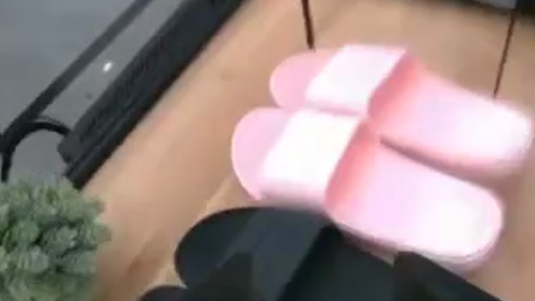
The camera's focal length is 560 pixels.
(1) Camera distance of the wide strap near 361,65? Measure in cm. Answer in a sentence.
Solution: From where the picture was taken, the wide strap near 361,65 is about 48.2 cm away.
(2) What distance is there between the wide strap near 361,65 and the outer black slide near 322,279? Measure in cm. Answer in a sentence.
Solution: distance from the wide strap near 361,65 to the outer black slide near 322,279 is roughly 19.1 cm
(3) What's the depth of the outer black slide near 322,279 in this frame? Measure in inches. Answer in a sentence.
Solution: Relative to the camera, the outer black slide near 322,279 sits at a depth of 16.3 in.
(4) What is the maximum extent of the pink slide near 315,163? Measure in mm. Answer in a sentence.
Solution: Measured end to end, the pink slide near 315,163 is approximately 242 mm.
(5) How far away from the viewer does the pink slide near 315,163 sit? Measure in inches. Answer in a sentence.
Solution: The camera is separated from the pink slide near 315,163 by 17.3 in.
